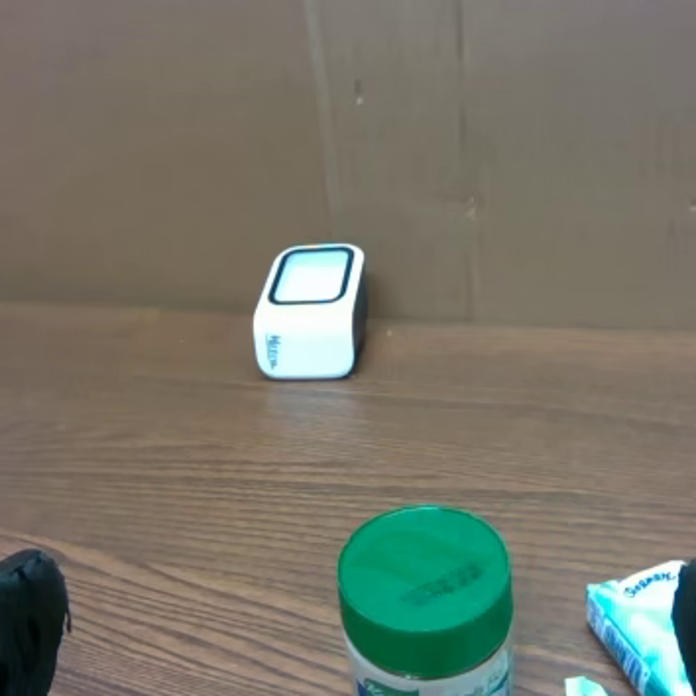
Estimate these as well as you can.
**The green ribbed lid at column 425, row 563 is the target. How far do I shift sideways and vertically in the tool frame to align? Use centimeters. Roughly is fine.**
right by 2 / down by 10

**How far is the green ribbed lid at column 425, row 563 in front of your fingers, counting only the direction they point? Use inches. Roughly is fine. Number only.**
4

